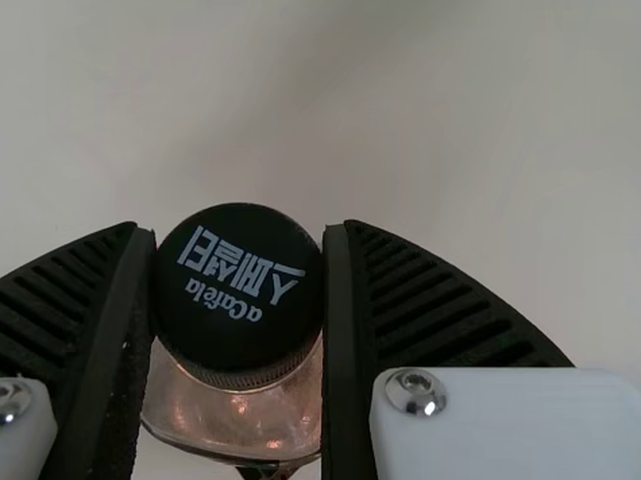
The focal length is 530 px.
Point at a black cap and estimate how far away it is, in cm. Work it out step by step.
Pixel: (238, 289)
Edge pixels: (236, 204), (236, 388)
Apparent size = 388 − 204 = 184 px
Physical size ≈ 4.1 cm
Distance from the camera = focal length × physical size / apparent size = 530 × 4.1 / 184 = 11.8 cm
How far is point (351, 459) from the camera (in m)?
0.069
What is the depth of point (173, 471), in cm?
24.6
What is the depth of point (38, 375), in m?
0.079
